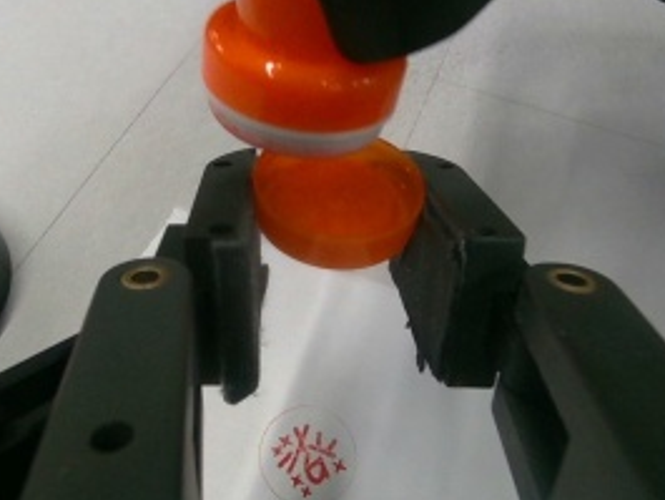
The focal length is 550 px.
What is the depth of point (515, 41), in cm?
21.8
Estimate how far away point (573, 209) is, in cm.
17.3
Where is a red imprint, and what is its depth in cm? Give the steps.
Position in the image: (307, 453)
Endpoints: (263, 435), (348, 478)
Size in pixels = √((348 − 263)² + (478 − 435)²) = 95 px
Real size ≈ 2.3 cm
Depth = focal length × real size ÷ size in pixels = 550 × 2.3 ÷ 95 = 13.3 cm
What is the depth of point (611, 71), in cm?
20.8
